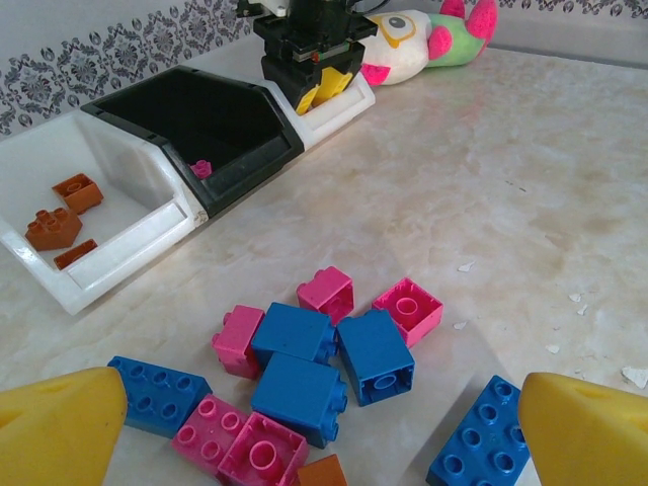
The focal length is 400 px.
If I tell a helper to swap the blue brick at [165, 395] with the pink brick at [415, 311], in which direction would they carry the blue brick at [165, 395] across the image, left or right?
Right.
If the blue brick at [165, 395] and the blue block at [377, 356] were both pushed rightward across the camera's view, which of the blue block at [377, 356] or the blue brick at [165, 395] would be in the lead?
The blue block.
